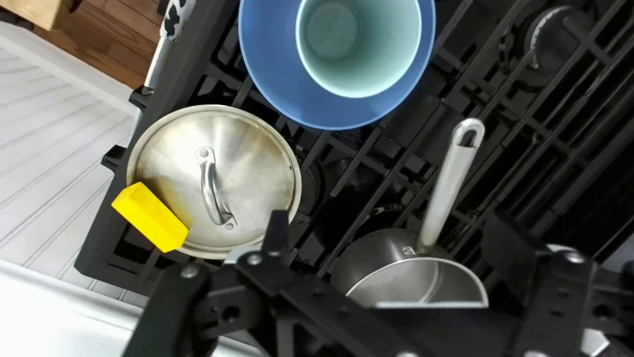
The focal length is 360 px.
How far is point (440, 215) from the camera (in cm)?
37.7
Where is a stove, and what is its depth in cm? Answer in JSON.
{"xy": [529, 71], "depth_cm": 42.9}
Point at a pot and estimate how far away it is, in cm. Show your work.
Location: (214, 161)
Opposite edges: (172, 210), (275, 131)
Size in the image = √((275 − 172)² + (210 − 131)²) = 130 px
Real size ≈ 15.3 cm
Distance = focal length × real size / size in the image = 360 × 15.3 / 130 = 42.4 cm
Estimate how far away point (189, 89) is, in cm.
38.0
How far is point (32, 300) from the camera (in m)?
0.474
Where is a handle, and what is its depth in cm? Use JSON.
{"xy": [467, 134], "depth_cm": 33.2}
